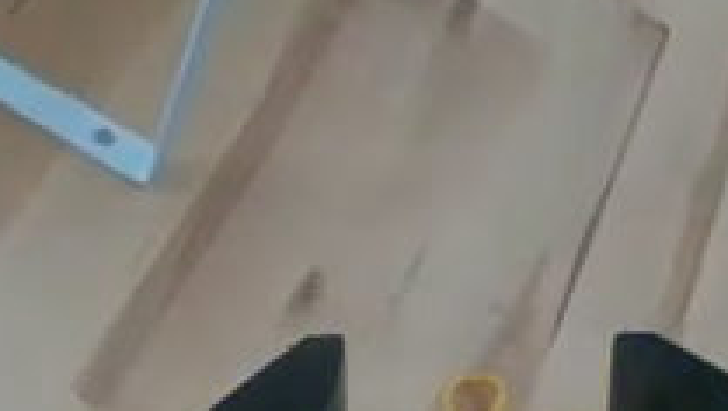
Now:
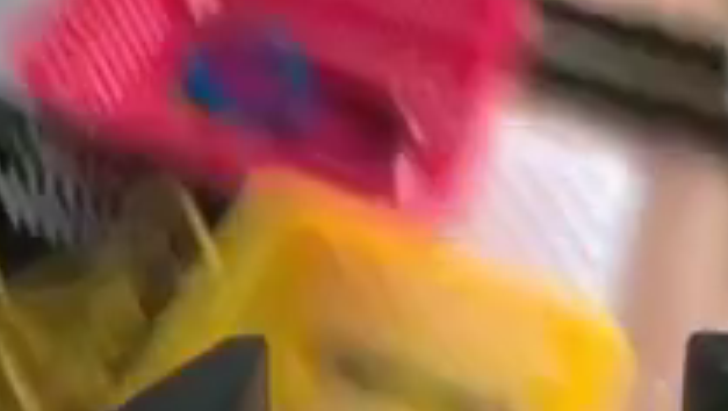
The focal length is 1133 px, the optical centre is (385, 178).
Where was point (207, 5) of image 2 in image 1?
out of view
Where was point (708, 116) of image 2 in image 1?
out of view
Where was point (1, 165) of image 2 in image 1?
out of view
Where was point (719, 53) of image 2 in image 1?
out of view
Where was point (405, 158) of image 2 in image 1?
out of view
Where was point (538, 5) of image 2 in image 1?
out of view
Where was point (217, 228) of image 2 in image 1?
out of view
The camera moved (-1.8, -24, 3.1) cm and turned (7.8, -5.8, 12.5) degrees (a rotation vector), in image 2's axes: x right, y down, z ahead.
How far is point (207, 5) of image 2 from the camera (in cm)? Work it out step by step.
In image 1: out of view, so can't triangulate
Estimated depth ≈ 43.8 cm
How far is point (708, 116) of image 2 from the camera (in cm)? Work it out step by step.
In image 1: out of view, so can't triangulate
Estimated depth ≈ 63.2 cm
